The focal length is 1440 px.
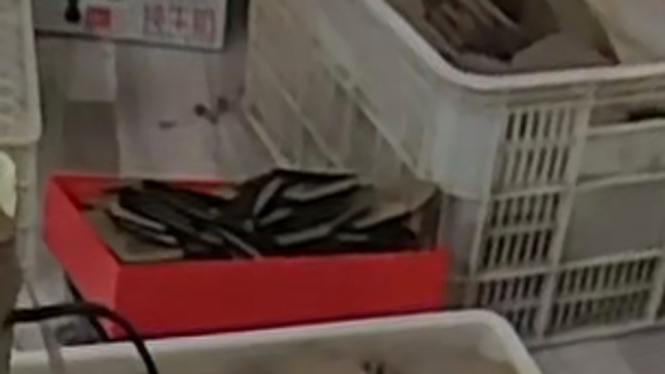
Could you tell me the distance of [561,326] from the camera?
155.1 cm

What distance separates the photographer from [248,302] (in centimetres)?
126.4

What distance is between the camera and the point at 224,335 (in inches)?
47.41

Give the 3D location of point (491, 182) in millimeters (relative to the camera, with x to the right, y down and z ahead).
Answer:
(154, -4, 1416)

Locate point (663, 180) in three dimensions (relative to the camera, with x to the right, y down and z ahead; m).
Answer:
(0.342, -0.007, 1.522)

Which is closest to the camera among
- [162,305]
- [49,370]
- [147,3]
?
[49,370]

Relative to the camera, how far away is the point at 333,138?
1599 mm

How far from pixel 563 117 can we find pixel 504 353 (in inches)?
10.92

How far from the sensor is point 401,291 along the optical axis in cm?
138.9

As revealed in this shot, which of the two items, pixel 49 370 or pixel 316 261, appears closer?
pixel 49 370

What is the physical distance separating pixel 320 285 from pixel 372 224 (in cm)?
7.6

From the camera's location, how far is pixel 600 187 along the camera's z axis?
1488 millimetres

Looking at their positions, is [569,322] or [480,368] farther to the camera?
[569,322]

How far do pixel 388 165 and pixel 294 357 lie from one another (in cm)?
36.1

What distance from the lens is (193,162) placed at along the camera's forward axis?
1.96 metres

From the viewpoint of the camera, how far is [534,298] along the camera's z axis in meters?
1.51

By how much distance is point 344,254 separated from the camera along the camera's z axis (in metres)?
1.34

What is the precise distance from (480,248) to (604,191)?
0.488ft

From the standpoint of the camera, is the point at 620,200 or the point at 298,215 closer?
the point at 298,215

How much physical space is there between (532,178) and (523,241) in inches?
2.81

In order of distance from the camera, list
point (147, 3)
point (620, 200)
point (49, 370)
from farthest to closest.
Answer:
point (147, 3) > point (620, 200) > point (49, 370)

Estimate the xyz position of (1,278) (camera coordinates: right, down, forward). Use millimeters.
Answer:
(-141, 39, 609)

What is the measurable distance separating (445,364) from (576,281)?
0.36 metres
